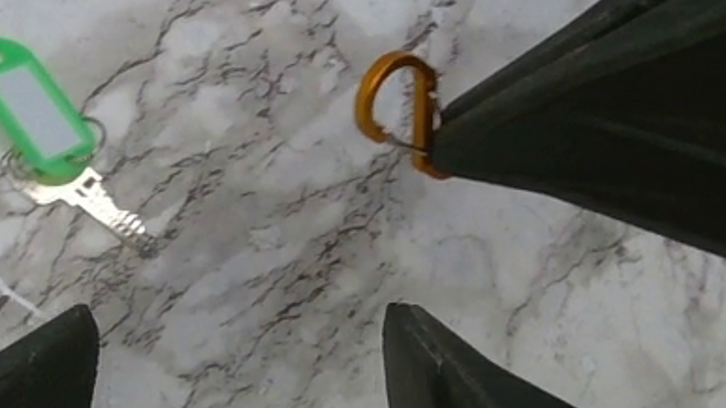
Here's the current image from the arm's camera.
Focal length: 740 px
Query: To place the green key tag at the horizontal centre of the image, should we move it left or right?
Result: Right
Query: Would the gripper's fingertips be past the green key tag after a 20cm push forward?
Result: Yep
